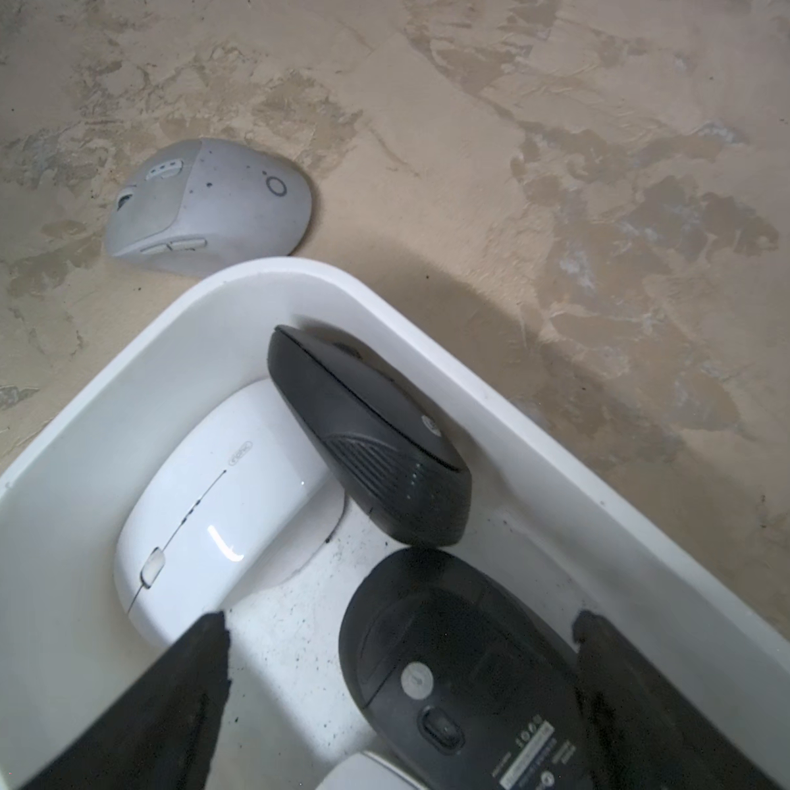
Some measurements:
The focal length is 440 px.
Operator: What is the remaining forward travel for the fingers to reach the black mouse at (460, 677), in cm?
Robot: 2.6 centimetres
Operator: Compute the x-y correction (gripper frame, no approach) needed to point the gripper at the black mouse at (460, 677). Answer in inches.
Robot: right: 0.7 inches; down: 2.0 inches
